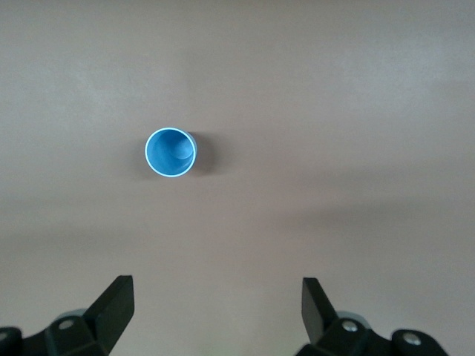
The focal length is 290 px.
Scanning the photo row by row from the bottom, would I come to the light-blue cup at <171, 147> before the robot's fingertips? No
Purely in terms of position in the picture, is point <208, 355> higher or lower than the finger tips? Lower
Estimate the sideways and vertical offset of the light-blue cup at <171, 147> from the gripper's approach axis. Left: 115 millimeters; up: 74 millimeters
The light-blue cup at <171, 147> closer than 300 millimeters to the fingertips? No
